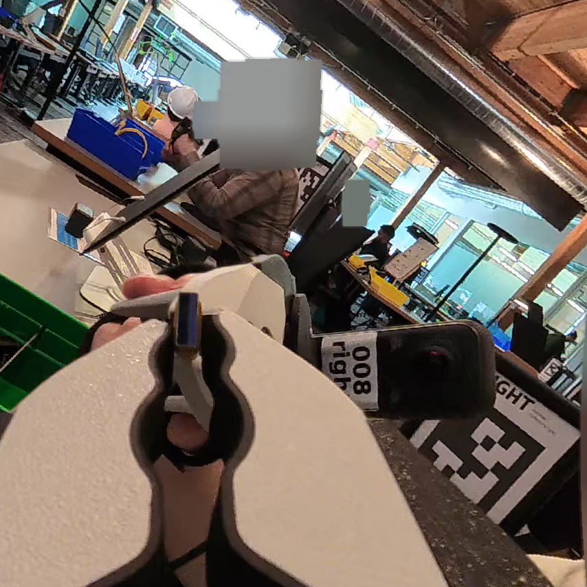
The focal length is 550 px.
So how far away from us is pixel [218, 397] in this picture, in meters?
0.10m
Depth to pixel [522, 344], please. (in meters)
3.24m
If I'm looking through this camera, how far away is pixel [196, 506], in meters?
0.36m
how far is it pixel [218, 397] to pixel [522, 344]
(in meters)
3.37m
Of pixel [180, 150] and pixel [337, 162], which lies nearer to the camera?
Pixel [337, 162]
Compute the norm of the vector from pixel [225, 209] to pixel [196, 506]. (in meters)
1.87m
